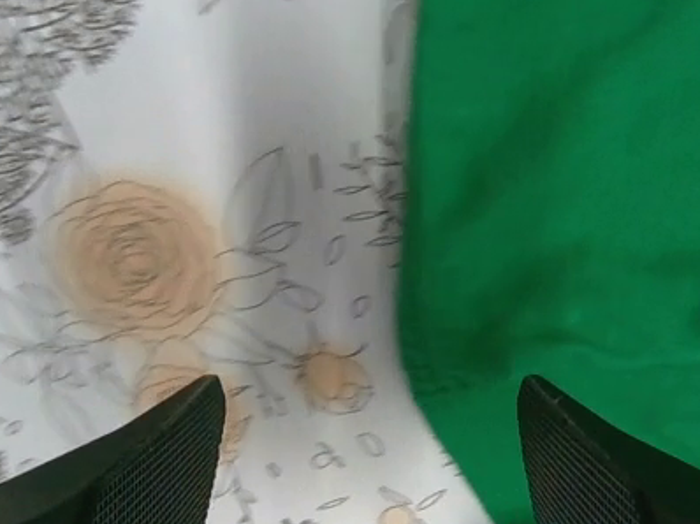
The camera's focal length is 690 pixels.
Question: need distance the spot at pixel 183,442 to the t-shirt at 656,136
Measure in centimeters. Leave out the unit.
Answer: 11.6

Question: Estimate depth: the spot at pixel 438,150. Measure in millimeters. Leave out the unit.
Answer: 151

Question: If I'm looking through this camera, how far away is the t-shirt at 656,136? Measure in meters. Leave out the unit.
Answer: 0.149

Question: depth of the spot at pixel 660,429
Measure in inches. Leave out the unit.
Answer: 6.6

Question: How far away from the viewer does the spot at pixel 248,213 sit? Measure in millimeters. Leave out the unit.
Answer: 160

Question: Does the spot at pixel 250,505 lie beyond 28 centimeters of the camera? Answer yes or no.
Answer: No.

